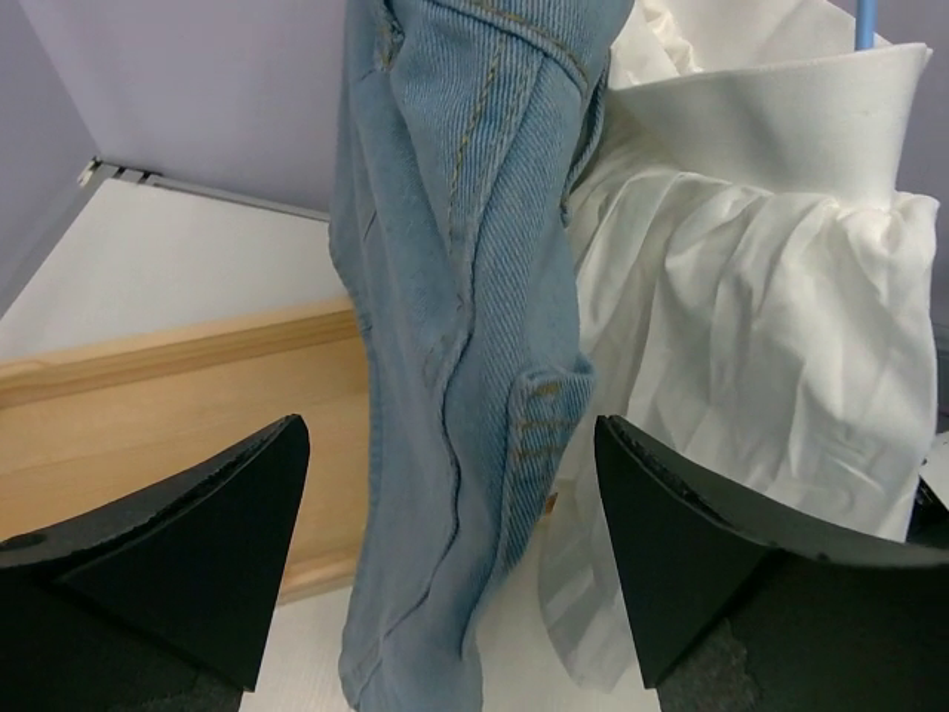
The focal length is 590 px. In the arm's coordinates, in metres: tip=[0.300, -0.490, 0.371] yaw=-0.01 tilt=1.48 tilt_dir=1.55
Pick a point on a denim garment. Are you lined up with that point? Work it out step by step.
Denim garment: pixel (472, 110)
Going straight down, the gripper lands at: (451, 429)
Gap right in the picture ~ -0.001 m
Gap up in the picture ~ 0.042 m
Picture right, in the arm's axes = (cos(yaw), sin(yaw)) = (cos(-0.01), sin(-0.01)) = (1.000, -0.010)
Picture up, in the arm's axes = (-sin(yaw), cos(yaw)) = (0.010, 1.000)
Move = gap right * picture right + gap up * picture up = -0.001 * (1.000, -0.010) + 0.042 * (0.010, 1.000) = (-0.001, 0.042) m
Goal = tip + move = (0.300, -0.490) + (-0.001, 0.042) = (0.299, -0.448) m
Length of the move = sqrt((-0.001)**2 + 0.042**2) = 0.042 m
Lined up (within 0.02 m)? 0.042 >= 0.02, so no
